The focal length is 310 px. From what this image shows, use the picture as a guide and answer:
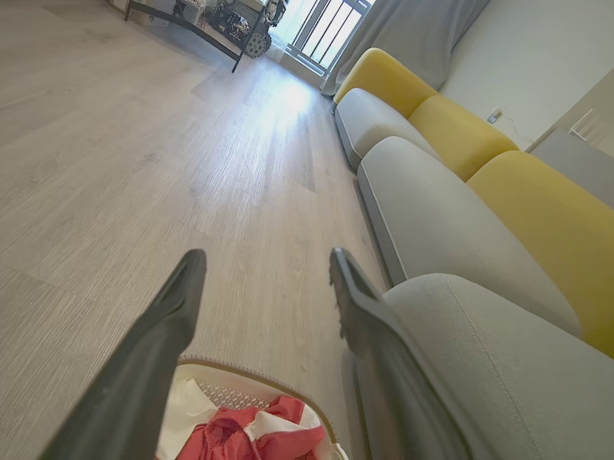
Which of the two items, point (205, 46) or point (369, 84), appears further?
point (369, 84)

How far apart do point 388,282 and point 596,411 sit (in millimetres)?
731

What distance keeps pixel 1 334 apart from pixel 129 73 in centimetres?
122.6

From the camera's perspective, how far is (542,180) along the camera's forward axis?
154.8 cm

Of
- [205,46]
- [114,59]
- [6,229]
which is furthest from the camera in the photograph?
[205,46]

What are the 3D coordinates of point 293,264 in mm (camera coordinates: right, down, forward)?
(-44, 108, 981)

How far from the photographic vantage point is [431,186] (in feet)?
4.206

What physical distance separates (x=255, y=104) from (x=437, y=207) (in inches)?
51.44

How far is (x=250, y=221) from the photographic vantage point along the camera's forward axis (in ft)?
3.310

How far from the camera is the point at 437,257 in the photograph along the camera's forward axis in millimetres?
1031

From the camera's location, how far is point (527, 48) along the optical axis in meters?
2.481

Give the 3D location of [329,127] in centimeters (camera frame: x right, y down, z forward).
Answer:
(17.5, -82.7, 251.3)

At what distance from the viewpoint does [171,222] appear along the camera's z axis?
799mm

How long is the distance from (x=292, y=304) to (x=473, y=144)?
1.727m

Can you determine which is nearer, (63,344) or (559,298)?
(63,344)

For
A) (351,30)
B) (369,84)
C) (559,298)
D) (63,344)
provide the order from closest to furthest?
(63,344)
(559,298)
(369,84)
(351,30)

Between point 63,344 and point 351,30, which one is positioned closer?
point 63,344

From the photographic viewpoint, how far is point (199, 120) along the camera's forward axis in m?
1.319

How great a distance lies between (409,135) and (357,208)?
2.251ft

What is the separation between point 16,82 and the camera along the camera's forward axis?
818mm

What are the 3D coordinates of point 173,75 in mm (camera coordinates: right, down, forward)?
(-683, -791, 1503)

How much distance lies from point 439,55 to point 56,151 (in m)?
3.600

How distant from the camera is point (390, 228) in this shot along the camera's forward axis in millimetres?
1314
